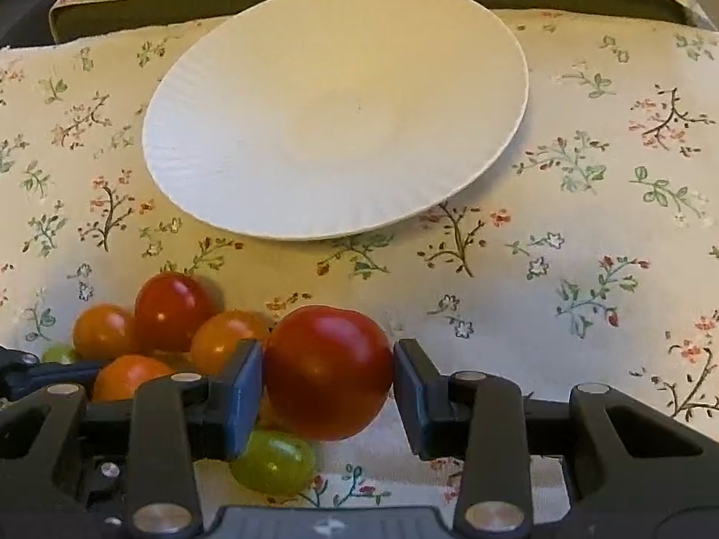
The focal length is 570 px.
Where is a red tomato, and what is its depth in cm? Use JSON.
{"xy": [328, 371], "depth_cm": 13.3}
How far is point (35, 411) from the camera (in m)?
0.079
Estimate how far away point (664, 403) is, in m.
0.194
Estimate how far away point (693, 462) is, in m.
0.059
